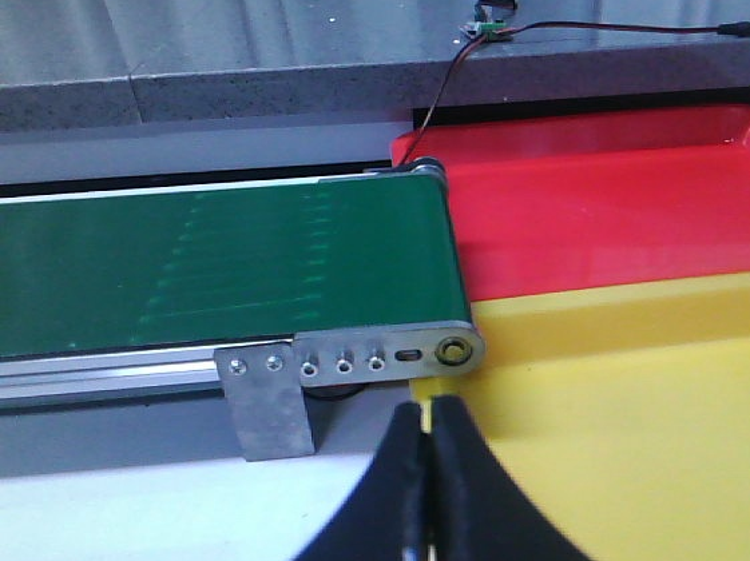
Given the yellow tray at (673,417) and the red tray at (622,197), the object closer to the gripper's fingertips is the yellow tray.
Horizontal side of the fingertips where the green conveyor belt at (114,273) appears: left
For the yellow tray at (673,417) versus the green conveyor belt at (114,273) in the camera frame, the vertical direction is down.
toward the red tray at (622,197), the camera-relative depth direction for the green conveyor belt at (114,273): farther
